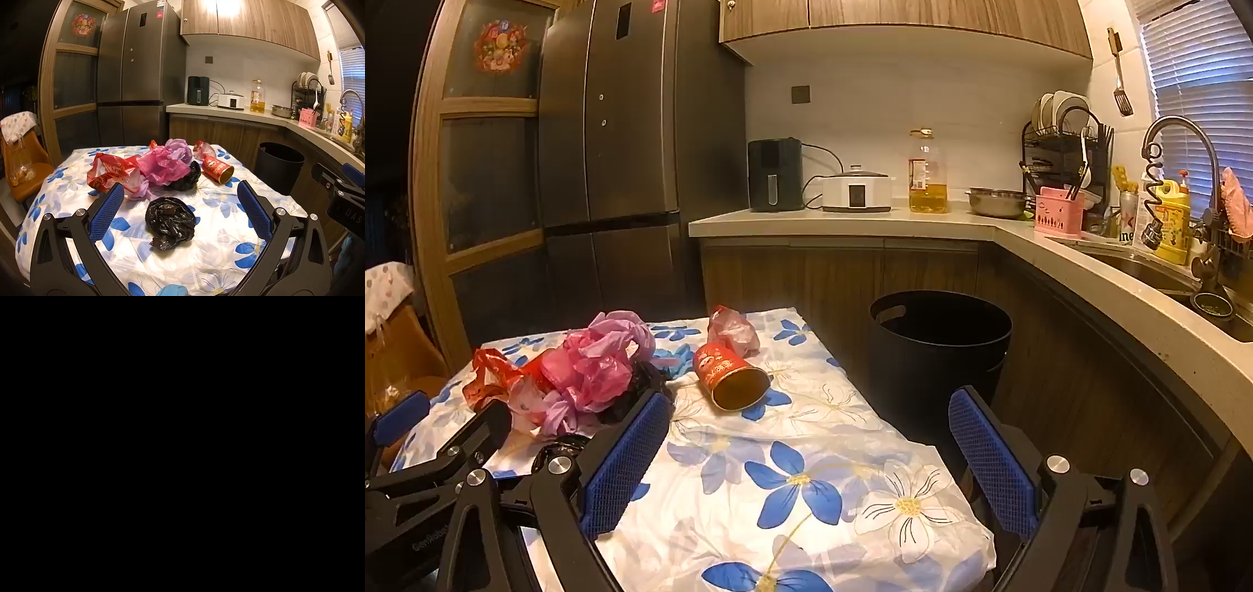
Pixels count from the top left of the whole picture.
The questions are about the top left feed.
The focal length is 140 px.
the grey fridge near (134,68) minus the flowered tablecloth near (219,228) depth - 68 centimeters
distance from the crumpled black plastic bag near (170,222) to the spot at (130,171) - 12 centimeters
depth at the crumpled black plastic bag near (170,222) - 21 centimeters
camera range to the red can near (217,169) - 37 centimeters
